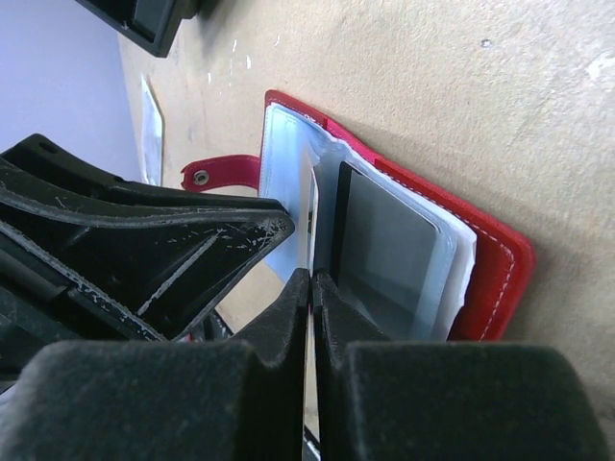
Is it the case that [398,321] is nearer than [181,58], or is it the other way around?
[398,321]

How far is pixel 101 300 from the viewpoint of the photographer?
0.148 m

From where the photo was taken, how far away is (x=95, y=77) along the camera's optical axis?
23.42 inches

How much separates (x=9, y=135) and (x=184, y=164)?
0.378m

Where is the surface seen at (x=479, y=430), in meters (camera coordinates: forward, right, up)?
(0.030, 0.013, -0.016)

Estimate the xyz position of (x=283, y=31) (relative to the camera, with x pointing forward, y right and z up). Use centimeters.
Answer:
(17.9, -1.4, 9.8)

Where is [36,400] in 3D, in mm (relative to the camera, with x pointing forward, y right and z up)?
(32, -24, -14)

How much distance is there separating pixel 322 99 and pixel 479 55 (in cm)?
7.7

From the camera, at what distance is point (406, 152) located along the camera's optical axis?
130 mm

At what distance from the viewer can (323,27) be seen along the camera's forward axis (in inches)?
6.07

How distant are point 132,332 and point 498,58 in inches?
6.51

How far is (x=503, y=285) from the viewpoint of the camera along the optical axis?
94 mm

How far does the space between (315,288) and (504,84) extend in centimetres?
7.8

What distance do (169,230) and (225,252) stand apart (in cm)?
2.6

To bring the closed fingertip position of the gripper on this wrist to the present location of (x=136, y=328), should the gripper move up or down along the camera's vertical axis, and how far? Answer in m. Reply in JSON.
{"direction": "down", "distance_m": 0.024}

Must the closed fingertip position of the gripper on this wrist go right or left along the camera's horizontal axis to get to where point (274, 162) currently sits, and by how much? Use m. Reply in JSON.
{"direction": "left", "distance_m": 0.019}

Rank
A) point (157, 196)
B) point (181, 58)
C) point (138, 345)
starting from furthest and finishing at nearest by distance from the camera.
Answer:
point (181, 58)
point (157, 196)
point (138, 345)

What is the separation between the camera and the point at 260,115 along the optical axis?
0.714ft

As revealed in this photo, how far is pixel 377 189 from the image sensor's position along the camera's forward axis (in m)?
0.124

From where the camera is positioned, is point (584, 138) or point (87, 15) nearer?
point (584, 138)

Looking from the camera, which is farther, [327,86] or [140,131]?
[140,131]

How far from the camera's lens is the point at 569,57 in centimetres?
8.4

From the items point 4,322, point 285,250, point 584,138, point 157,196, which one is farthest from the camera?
point 285,250

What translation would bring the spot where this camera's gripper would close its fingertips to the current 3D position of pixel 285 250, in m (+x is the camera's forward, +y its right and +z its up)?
(0.050, -0.014, 0.008)

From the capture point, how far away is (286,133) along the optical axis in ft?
0.581

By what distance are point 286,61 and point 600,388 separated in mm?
174

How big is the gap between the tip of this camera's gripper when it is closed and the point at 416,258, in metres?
0.051
